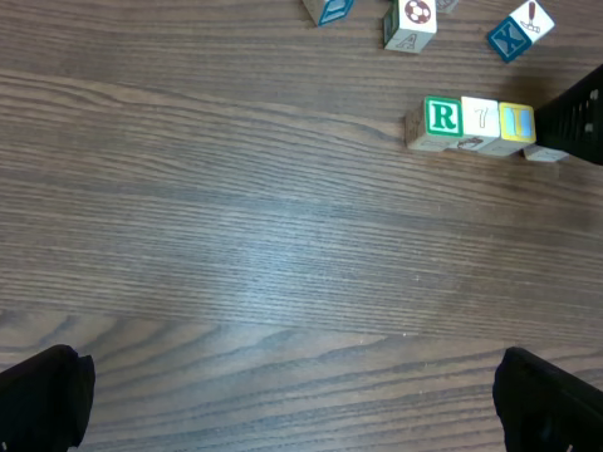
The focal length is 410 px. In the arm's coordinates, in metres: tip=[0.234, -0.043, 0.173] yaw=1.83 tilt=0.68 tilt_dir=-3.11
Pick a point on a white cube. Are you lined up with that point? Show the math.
White cube: at (410, 19)
Where the gripper would land, going straight down: (227, 331)
Gap right in the image ≈ 0.126 m
Gap up in the image ≈ 0.230 m
Image right, in the arm's axes = (cos(yaw), sin(yaw)) = (cos(1.83), sin(1.83)) = (-0.256, 0.967)
Image up, in the arm's axes = (-sin(yaw), cos(yaw)) = (-0.967, -0.256)
Move = gap right × image right + gap up × image up = 0.126 × (-0.256, 0.967) + 0.230 × (-0.967, -0.256) = (-0.255, 0.063) m
Target = tip + move = (0.234, -0.043) + (-0.255, 0.063) = (-0.021, 0.020) m
Length of the move = √((-0.255)² + 0.063²) = 0.263 m
Lined up (within 0.02 m)? 0.263 ≥ 0.02, so no
